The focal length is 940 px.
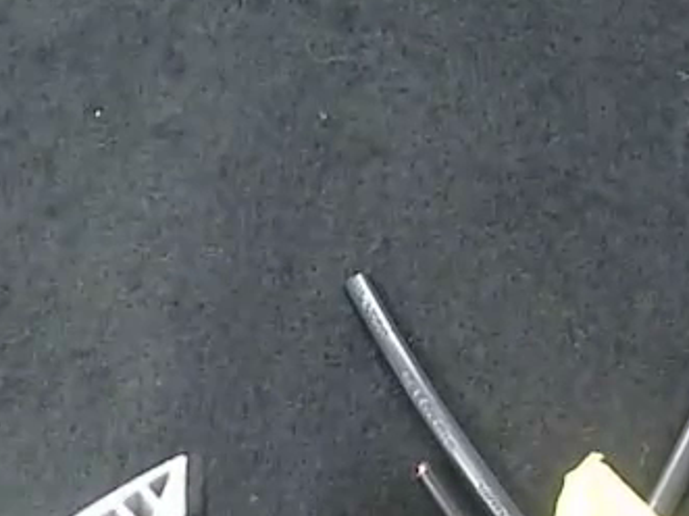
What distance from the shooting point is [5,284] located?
0.18 metres

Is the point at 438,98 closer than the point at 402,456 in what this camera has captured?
No

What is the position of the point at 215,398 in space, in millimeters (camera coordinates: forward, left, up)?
(172, 24, -26)

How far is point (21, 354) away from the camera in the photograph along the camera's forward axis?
0.567 feet

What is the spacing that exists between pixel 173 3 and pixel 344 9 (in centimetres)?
3.5

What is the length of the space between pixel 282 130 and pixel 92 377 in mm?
61

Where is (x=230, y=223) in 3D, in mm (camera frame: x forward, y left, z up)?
(183, 22, 7)

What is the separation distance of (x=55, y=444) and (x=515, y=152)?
10.4 centimetres

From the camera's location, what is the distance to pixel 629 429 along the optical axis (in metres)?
0.17

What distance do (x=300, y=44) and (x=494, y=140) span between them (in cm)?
4.3

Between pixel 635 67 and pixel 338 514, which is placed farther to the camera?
pixel 635 67

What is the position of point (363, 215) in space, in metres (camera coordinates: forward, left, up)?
(0.184, -0.004, 0.008)

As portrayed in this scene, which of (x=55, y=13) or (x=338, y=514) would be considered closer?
(x=338, y=514)

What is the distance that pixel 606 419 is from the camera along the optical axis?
0.17 metres

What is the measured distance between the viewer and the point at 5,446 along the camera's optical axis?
167 mm

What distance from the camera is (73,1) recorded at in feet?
0.65

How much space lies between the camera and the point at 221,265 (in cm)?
18.0

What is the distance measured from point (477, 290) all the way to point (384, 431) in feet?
0.11

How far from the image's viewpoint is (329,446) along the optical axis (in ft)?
0.56

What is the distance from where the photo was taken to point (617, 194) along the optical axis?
0.19m

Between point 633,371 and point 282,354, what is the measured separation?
2.50 inches
